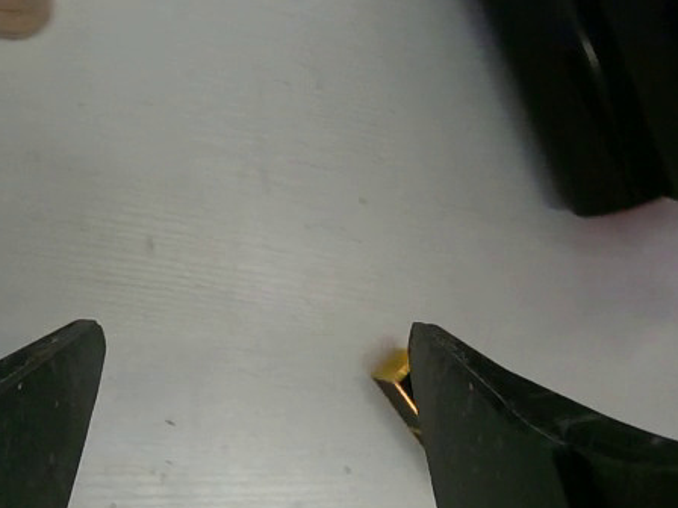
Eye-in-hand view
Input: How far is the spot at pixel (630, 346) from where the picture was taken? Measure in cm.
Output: 38.6 cm
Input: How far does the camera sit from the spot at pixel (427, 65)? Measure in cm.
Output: 33.4 cm
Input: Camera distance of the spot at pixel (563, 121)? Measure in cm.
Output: 34.0 cm
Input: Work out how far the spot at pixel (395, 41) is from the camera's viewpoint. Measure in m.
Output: 0.326 m
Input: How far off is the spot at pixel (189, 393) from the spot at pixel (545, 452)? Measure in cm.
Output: 21.2 cm
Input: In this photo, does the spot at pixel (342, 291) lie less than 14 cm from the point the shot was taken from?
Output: no
